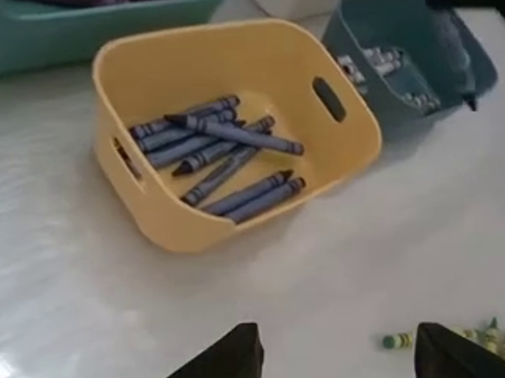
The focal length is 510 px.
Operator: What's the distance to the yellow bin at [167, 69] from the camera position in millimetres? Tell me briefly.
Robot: 275 mm.
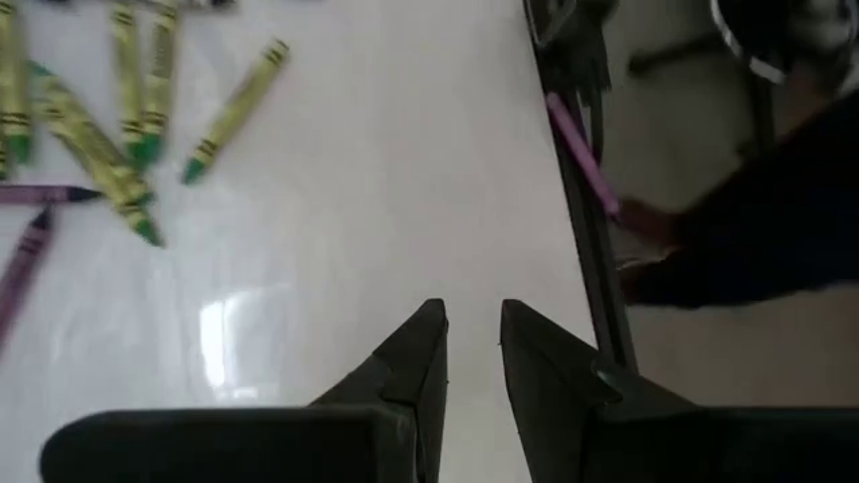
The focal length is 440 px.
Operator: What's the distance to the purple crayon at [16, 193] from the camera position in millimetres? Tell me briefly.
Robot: 192 mm.
